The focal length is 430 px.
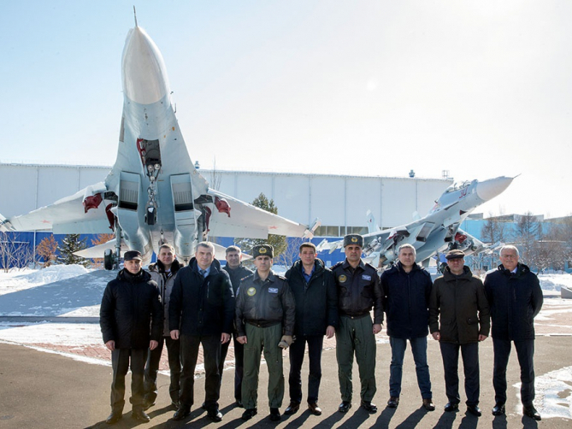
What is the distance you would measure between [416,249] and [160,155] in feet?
45.7

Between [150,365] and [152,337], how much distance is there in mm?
517

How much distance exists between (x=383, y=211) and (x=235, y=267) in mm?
41549

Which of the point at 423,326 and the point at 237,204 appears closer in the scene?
the point at 423,326

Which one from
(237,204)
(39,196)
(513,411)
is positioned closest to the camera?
(513,411)

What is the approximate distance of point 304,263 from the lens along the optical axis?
4963mm

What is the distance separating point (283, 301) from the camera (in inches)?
185

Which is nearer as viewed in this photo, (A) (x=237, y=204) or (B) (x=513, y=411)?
(B) (x=513, y=411)

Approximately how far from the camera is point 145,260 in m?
14.7

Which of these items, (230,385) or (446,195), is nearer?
(230,385)

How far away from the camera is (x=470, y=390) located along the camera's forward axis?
4651mm

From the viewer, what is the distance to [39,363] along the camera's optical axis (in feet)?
19.8

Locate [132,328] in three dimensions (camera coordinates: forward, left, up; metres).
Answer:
(4.41, 1.59, -1.18)

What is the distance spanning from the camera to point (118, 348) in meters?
4.42

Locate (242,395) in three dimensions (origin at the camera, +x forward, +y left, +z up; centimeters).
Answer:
(451, 46, -191)

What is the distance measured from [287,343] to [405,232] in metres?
18.1

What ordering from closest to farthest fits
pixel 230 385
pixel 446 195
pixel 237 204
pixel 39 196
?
pixel 230 385 < pixel 237 204 < pixel 446 195 < pixel 39 196

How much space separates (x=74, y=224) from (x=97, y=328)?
26.0 feet

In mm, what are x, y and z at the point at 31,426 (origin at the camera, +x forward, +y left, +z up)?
(3930, 2357, -1958)

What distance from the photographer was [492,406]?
4779 millimetres

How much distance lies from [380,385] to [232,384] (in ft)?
6.30

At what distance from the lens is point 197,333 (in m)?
4.55

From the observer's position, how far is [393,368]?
4914mm
